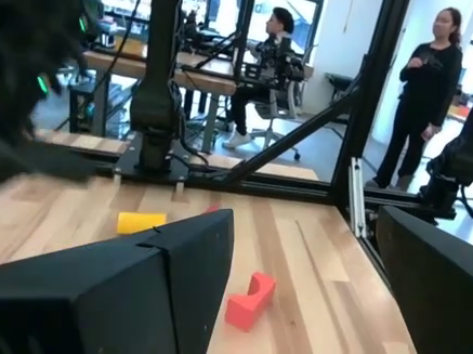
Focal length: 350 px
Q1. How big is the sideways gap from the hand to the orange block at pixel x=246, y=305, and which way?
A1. The left/right gap between the gripper fingers and the orange block at pixel x=246, y=305 measures 39 mm left.

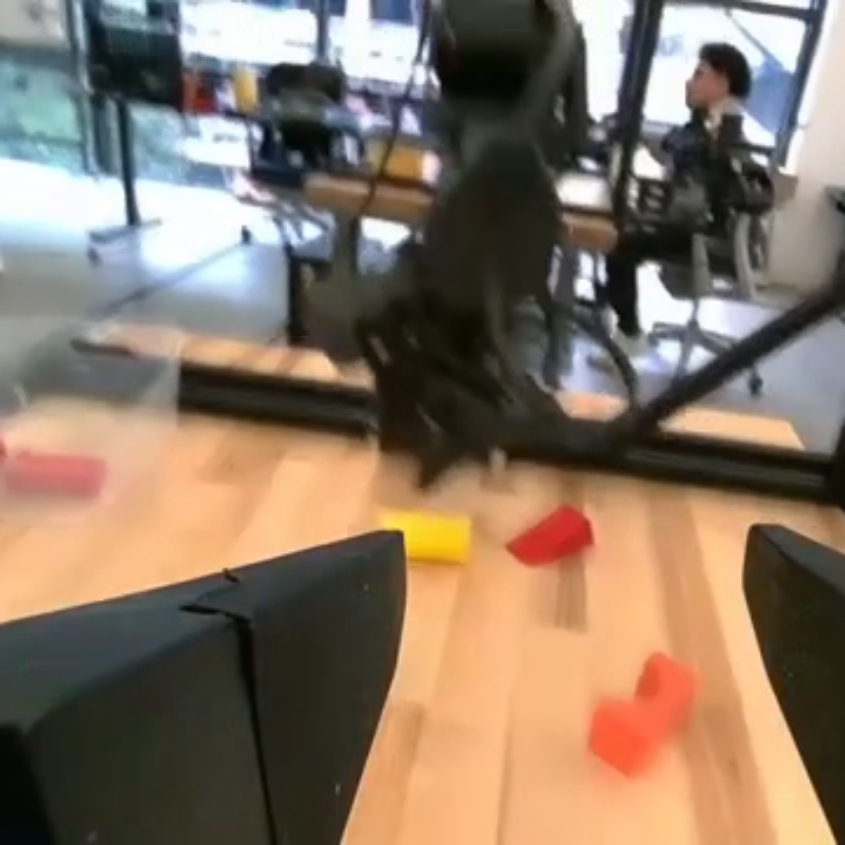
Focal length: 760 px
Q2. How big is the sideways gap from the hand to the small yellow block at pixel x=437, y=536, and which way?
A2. The left/right gap between the gripper fingers and the small yellow block at pixel x=437, y=536 measures 58 mm left.

